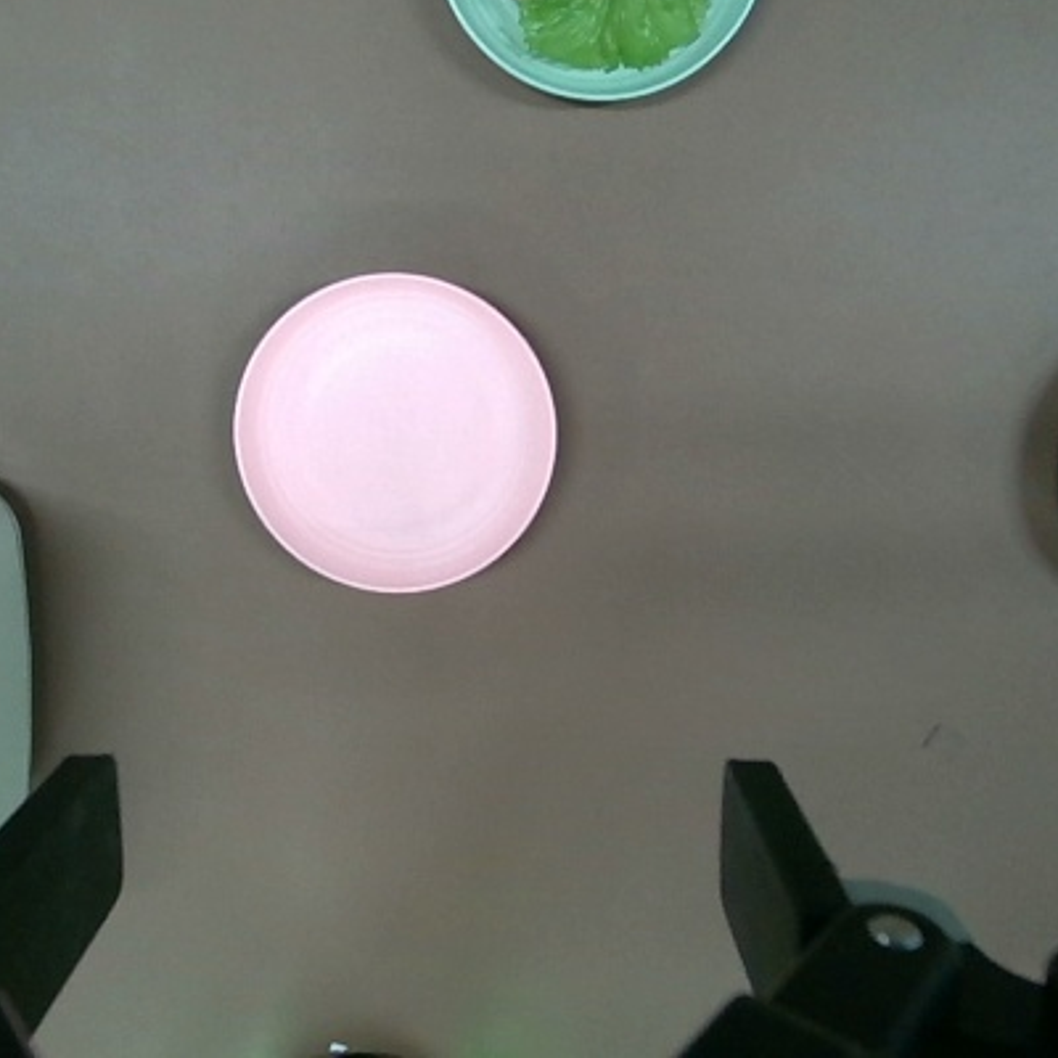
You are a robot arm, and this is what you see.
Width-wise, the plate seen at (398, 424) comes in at 20.0 cm.
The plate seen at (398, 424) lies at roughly 65.7 cm from the camera.
